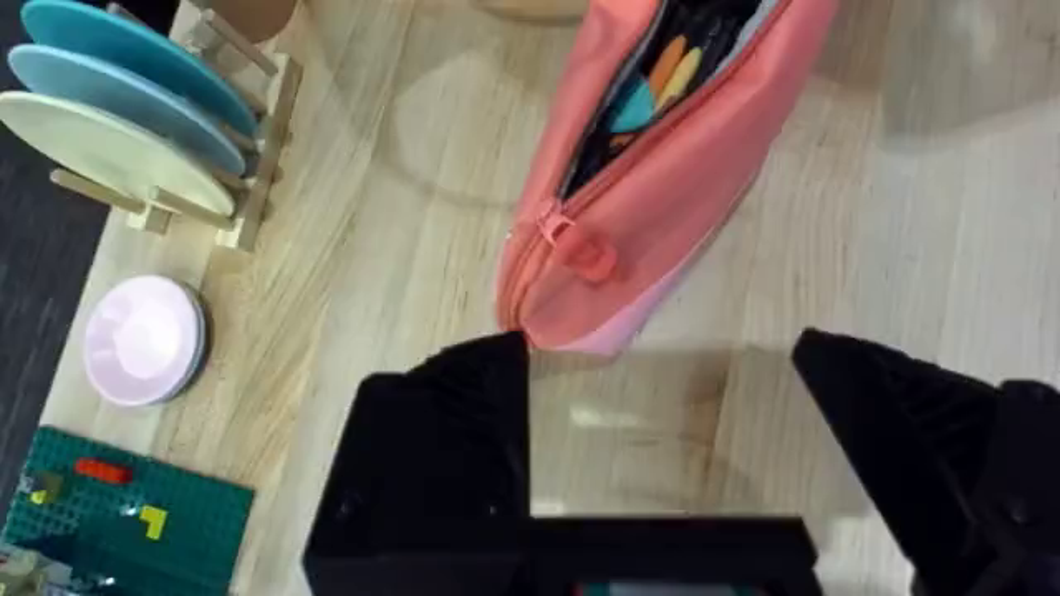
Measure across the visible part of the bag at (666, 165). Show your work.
Physical size ~ 9.7 cm
Opposite edges: (549, 116), (740, 196)
Size in the image = sqrt((740 - 549)**2 + (196 - 116)**2) = 207 px
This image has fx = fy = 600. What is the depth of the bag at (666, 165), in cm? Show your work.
Depth = focal length * physical size / size in the image = 600 * 9.7 / 207 = 28.1 cm
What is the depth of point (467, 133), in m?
0.359
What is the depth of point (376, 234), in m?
0.360
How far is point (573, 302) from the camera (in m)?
0.273
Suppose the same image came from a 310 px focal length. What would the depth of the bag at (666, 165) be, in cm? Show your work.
Depth = focal length * physical size / size in the image = 310 * 9.7 / 207 = 14.5 cm
